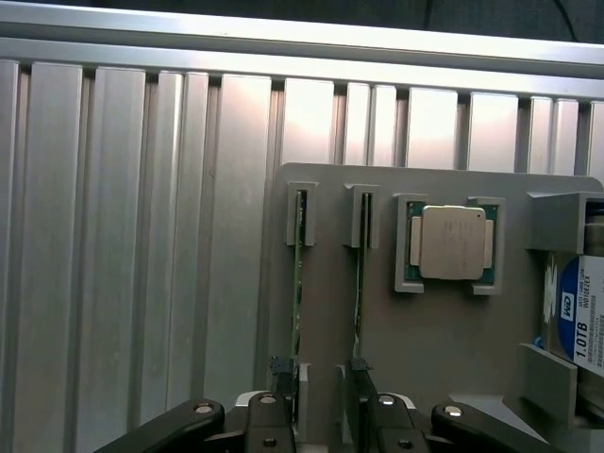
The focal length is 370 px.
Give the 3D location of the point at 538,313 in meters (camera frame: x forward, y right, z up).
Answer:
(0.233, 0.150, -0.052)

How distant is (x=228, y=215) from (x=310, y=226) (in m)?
0.06

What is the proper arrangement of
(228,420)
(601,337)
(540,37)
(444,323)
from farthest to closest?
(540,37), (444,323), (601,337), (228,420)

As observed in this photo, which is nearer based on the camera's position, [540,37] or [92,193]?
[92,193]

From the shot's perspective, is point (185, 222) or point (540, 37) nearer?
point (185, 222)

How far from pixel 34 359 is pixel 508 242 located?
308mm

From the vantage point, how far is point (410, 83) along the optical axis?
238 mm

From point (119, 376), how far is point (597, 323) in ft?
0.90

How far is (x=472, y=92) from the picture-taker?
0.784 feet

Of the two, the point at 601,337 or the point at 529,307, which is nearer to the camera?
the point at 601,337

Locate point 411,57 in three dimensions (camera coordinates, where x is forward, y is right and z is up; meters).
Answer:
(0.239, 0.072, 0.112)

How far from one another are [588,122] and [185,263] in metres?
0.28

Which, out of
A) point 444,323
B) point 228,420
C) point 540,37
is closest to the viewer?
point 228,420

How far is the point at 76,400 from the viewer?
0.769 ft

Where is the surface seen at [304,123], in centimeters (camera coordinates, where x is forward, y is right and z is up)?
(23.6, 0.2, 6.9)

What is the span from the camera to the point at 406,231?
0.721 ft

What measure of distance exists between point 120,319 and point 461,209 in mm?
220

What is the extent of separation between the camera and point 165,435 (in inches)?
3.28

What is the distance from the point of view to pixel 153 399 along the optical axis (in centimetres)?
23.5

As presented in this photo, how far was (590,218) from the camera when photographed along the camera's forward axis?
19.4cm

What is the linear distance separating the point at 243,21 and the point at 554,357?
0.901 feet

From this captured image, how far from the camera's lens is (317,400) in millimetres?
228

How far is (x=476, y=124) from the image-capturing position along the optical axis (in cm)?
23.8
